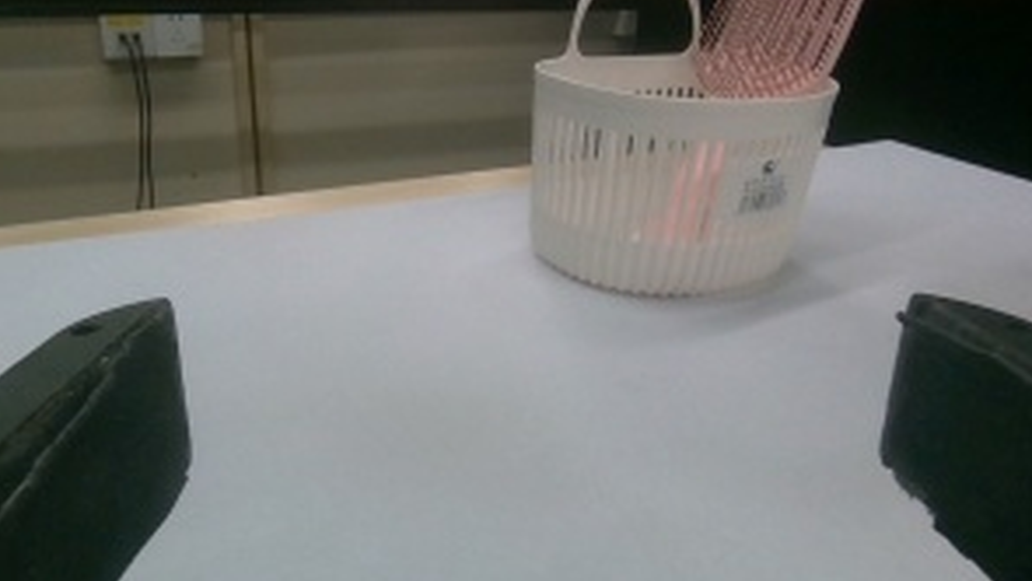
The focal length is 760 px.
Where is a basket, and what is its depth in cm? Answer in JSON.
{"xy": [676, 176], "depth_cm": 34.6}
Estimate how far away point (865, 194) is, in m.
0.534
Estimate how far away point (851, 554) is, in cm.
22.8
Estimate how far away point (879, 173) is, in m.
0.577
